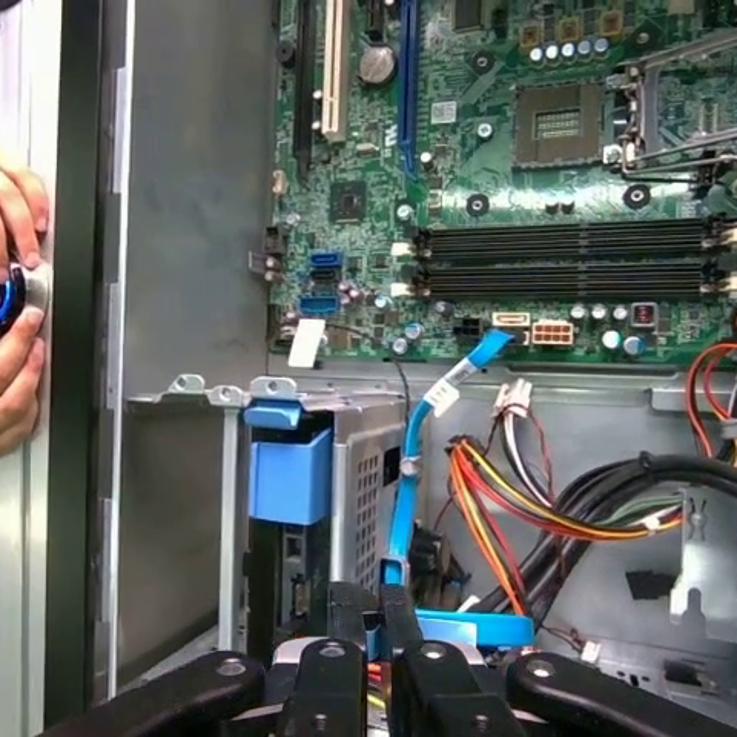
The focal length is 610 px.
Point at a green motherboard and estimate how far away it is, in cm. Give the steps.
Pixel: (456, 198)
Edge pixels: (274, 173), (728, 183)
Span in the image = sqrt((728 - 274)^2 + (183 - 173)^2) = 454 px
True span: about 22.9 cm
Depth = focal length * true span / span in the image = 610 * 22.9 / 454 = 30.8 cm
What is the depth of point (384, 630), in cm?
13.4
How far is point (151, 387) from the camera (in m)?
0.27
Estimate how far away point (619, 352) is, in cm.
29.0
